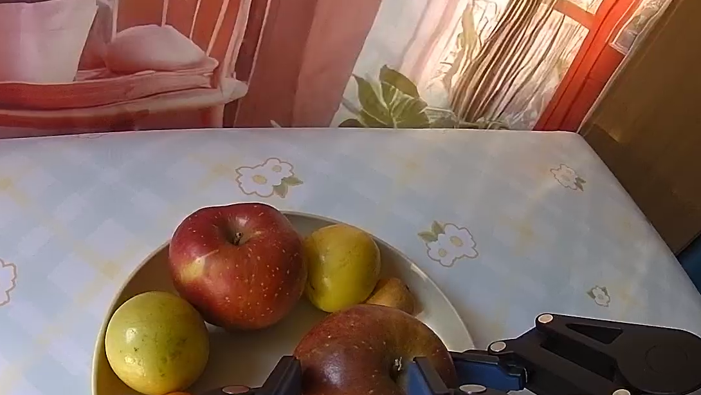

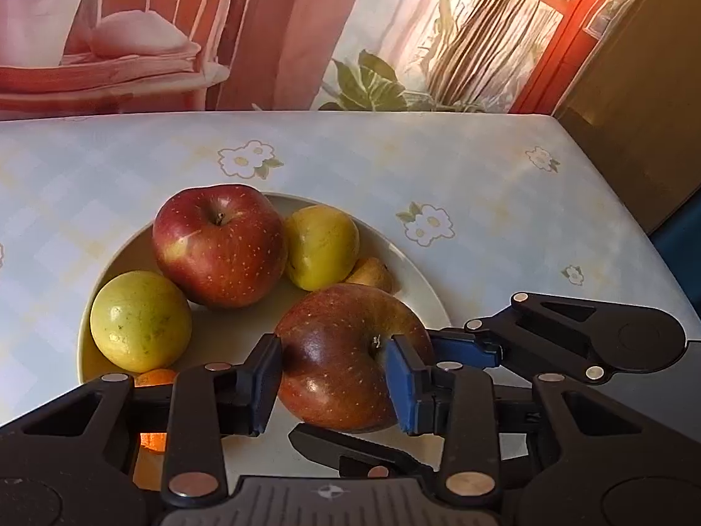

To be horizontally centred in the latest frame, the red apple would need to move right.
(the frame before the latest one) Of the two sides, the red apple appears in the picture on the left.
